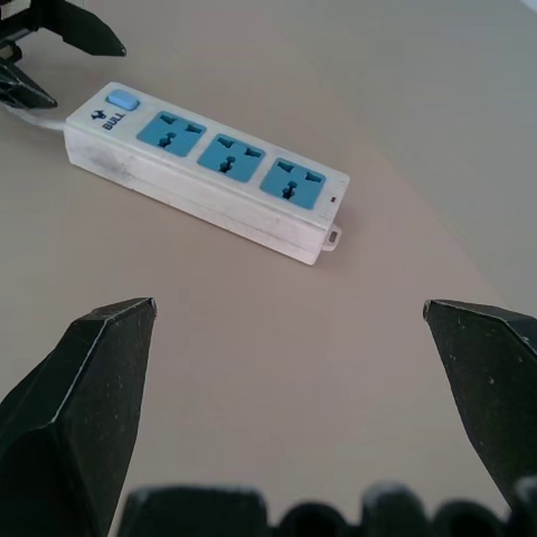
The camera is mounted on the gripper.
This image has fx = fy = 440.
Input: What does the long white plastic power strip measure across? (in inches) Leave out the unit.
Output: 2.6
Input: From the image, estimate how long the long white plastic power strip really is. (in inches) Leave out the unit.
Output: 7.0
